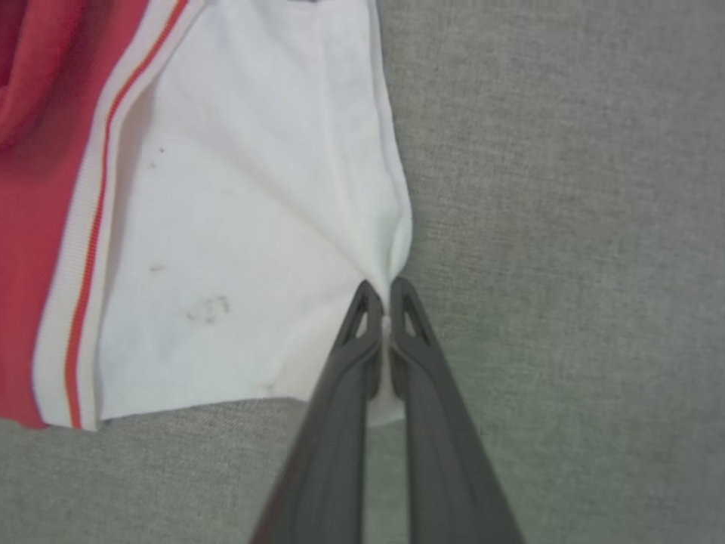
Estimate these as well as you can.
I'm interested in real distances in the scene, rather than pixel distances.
1. How far would I have to move to get from pixel (322, 299) to pixel (319, 89) in a straight line? No need to be exact.
6 cm
2. Measure the straight-line distance from pixel (448, 41) to pixel (546, 245). No need to be exact.
8 cm
3. how far is it pixel (294, 340) to pixel (677, 412)
No need to be exact.
12 cm
4. Looking at this photo, what's the depth of pixel (322, 299)? No need to be exact.
12 cm
